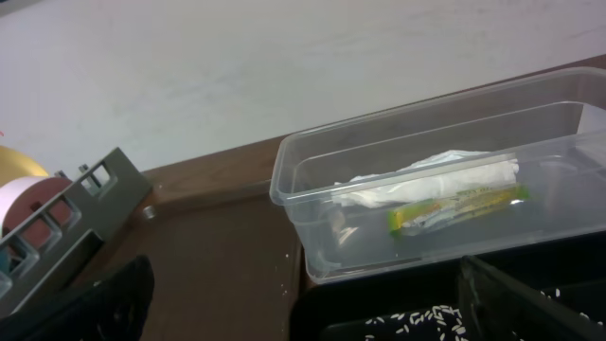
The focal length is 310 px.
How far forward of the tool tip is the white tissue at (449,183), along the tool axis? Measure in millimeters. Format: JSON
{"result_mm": 205}
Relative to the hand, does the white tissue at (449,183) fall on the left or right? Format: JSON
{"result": "right"}
